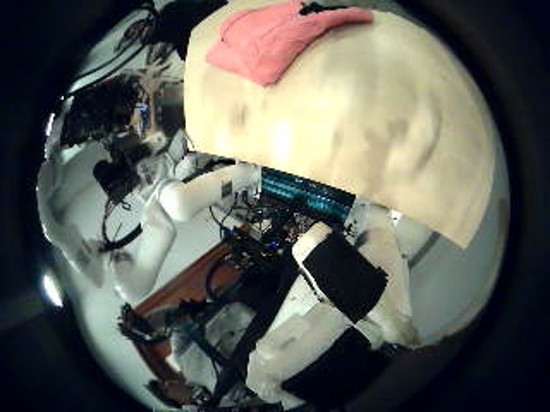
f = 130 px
> How far is the spot at (174,175) away from the spot at (325,210) (millimetres)? Reply in plain English.
Straight line: 1493 millimetres.
> distance camera the spot at (325,210)
Use millimetres. Reply in plain English.
It's 393 millimetres away.
> Now determine: the spot at (291,133) or the spot at (174,175), which is farther from the camera? Reply in plain English.
Farther: the spot at (174,175)
